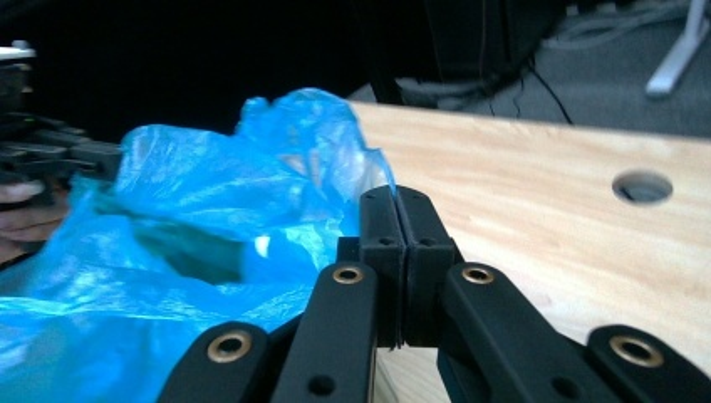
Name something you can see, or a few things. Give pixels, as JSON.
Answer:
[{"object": "bag", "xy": [208, 209]}]

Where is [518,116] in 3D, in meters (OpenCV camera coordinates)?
(0.661, -0.344, 1.453)

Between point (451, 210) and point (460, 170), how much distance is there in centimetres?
7.4

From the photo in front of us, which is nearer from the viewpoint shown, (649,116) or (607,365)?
(607,365)

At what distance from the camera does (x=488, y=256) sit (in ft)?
1.268

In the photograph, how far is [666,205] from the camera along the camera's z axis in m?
0.352

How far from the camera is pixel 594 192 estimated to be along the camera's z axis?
1.289ft

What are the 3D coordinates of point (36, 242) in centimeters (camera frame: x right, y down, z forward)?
(-26.4, 3.3, 30.0)

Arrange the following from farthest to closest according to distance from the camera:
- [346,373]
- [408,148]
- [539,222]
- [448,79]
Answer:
[448,79] > [408,148] > [539,222] > [346,373]

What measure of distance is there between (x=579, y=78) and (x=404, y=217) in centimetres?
173.9

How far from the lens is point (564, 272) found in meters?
0.343

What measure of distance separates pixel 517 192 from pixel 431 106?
1.417 m

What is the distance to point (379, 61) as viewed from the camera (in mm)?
1612

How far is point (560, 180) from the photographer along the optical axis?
42.0 cm

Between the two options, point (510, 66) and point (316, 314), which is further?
point (510, 66)

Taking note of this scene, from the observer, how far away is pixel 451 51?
1.598m

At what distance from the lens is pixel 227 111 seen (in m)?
1.241

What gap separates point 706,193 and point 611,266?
0.400 feet
